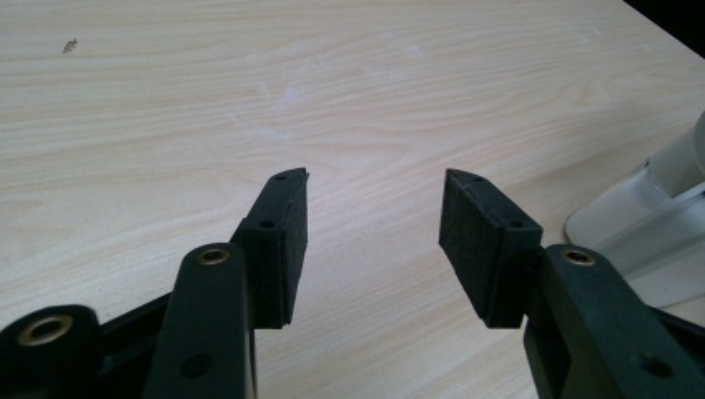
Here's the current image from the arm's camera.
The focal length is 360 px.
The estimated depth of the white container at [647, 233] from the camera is 0.158 m.
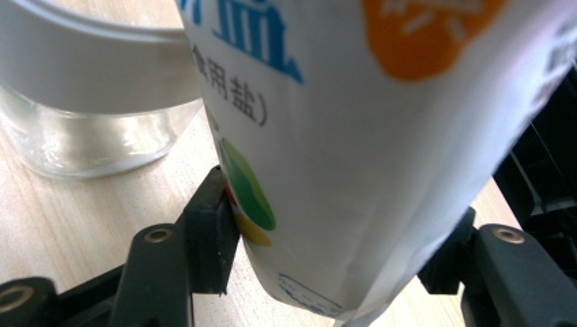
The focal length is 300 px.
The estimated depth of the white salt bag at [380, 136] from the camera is 0.043 m.
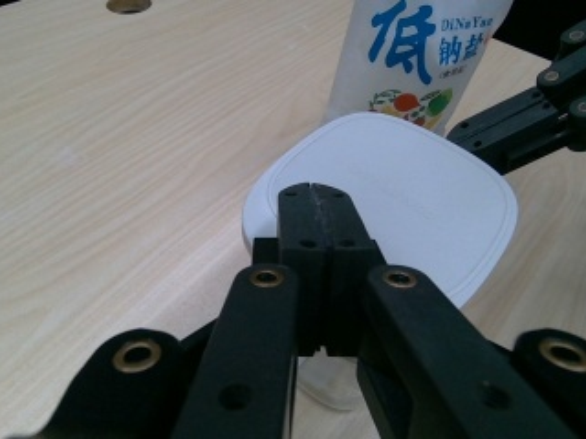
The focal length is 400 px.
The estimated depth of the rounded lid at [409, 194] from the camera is 0.118 m.
